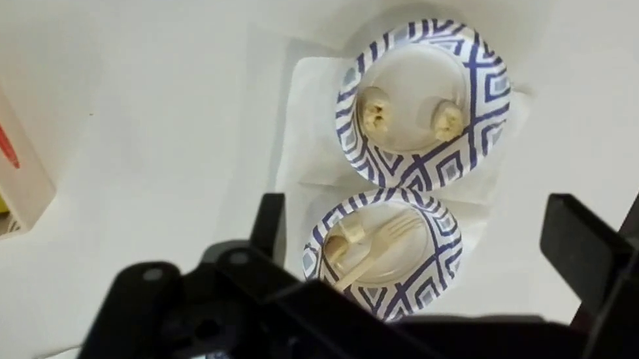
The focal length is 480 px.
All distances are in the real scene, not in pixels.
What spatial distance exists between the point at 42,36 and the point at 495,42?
36.5 cm

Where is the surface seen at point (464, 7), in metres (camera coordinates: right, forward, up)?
(0.122, 0.399, 0.145)

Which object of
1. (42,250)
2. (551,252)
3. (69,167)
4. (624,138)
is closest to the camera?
(551,252)

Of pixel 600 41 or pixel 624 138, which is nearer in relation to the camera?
pixel 600 41

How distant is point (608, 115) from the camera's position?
46.9cm

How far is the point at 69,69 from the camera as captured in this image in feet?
1.20

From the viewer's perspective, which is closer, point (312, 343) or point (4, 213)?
point (312, 343)

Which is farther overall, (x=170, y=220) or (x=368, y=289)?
(x=368, y=289)

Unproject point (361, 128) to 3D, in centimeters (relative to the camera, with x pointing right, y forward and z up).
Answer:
(3.7, 41.8, 4.4)

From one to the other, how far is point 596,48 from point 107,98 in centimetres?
42.9

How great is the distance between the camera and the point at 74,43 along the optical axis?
35.8 centimetres

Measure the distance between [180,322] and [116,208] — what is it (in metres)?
0.34

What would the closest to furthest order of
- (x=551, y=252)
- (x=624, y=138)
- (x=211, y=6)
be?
(x=551, y=252) → (x=211, y=6) → (x=624, y=138)

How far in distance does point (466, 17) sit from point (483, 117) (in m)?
0.09

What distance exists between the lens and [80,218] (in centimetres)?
41.7

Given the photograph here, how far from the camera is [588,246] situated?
0.438ft

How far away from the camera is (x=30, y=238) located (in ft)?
1.37

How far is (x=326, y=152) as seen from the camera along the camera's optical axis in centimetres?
43.0

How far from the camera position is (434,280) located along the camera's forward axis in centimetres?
47.3

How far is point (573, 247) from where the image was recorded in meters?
0.14

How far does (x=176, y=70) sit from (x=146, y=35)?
0.110 ft

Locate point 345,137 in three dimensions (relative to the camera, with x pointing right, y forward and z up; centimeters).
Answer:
(2.1, 39.2, 3.5)

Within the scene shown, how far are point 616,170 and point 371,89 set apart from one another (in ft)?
0.95
